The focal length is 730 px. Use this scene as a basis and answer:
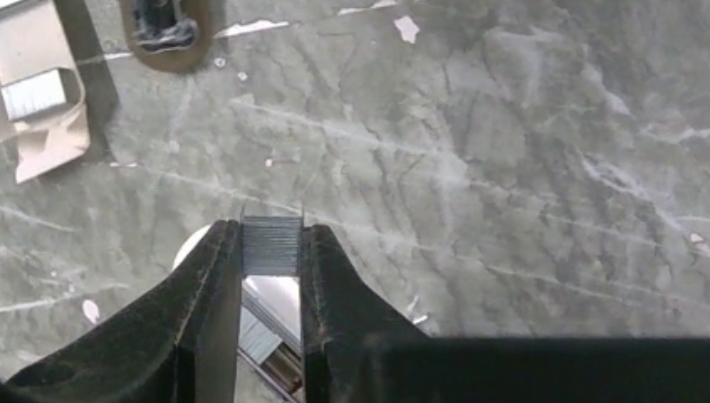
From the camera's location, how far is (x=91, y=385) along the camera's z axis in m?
0.069

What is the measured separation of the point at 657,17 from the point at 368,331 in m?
0.169

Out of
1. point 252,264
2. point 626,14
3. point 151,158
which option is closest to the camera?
point 252,264

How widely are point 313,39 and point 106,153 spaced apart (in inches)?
3.14

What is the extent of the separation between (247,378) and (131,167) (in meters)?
0.081

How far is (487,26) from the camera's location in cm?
22.1

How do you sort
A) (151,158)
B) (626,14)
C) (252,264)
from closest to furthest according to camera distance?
(252,264)
(626,14)
(151,158)

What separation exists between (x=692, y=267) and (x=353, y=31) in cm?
12.4

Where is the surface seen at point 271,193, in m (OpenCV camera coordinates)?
(-0.028, -0.003, 0.236)

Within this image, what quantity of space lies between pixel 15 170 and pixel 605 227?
19.4cm

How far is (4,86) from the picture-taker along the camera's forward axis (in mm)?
234

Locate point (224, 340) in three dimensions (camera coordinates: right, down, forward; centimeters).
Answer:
(-1.9, 2.0, 10.7)

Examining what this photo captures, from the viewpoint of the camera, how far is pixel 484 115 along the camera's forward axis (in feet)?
0.738

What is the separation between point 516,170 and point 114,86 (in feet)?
0.435

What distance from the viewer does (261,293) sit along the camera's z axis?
0.227 m

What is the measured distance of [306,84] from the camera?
0.753ft

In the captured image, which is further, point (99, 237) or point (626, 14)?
point (99, 237)

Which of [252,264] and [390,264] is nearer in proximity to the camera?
[252,264]

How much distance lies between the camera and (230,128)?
0.234 metres

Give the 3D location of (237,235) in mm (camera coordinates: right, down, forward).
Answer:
(-23, 7, 144)

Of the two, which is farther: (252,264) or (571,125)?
(571,125)

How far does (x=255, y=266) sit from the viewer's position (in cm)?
14.9

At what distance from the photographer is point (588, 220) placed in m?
0.226
